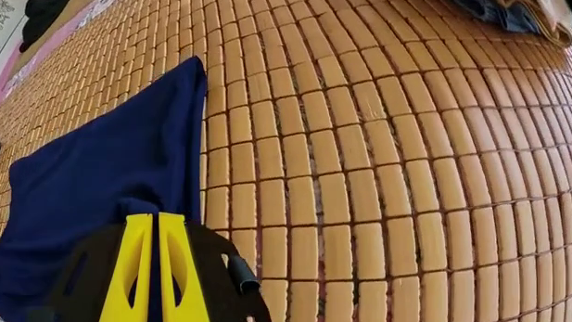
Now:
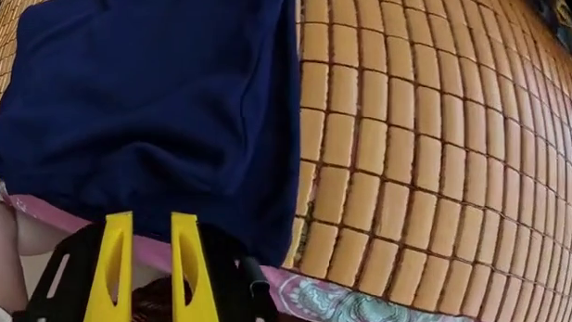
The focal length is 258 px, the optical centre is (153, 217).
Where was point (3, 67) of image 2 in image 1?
[0, 214]
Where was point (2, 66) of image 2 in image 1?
[0, 213]
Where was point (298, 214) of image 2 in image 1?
out of view
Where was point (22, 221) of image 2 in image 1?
out of view
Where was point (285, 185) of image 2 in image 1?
out of view
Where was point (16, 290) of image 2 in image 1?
out of view
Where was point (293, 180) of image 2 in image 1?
out of view
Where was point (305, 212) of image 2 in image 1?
out of view
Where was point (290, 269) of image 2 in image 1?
out of view
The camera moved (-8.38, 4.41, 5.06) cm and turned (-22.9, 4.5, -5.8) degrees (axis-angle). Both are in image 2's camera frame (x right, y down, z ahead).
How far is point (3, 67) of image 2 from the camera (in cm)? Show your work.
In image 1: (0, 214)
Lens distortion: too large to triangulate
Estimated depth: about 39.5 cm
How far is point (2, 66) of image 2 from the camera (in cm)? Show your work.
In image 1: (0, 213)
Lens distortion: too large to triangulate
Estimated depth: about 39.7 cm
